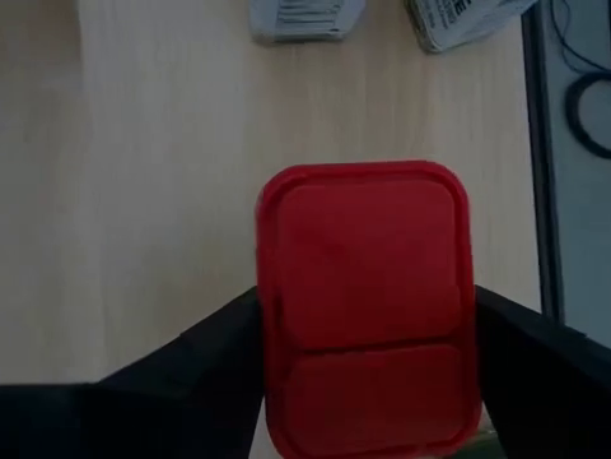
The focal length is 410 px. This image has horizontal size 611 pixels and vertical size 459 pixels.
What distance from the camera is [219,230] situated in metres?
0.18

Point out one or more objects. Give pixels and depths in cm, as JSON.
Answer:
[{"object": "red box", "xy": [364, 306], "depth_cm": 8.6}]

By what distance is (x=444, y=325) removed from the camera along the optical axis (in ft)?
0.28

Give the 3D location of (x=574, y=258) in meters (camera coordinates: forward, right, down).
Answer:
(1.214, 0.821, 0.088)

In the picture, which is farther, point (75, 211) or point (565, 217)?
point (565, 217)

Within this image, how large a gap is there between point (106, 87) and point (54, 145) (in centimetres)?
16.2

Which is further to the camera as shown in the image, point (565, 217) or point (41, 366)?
point (565, 217)

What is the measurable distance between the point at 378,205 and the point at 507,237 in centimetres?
13.4

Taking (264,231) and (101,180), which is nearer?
(264,231)

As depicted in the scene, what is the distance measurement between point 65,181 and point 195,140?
178 millimetres

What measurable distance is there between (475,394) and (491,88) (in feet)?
0.51

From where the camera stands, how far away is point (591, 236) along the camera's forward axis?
1.22 m

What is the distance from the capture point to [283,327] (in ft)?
0.28

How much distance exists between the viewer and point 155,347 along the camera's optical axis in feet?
0.57

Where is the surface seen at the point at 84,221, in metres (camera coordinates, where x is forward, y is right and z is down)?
(0.304, -0.158, -0.006)

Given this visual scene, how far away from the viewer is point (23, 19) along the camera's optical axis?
0.30m

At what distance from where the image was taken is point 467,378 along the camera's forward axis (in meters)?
0.09

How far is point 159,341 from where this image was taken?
0.567 feet
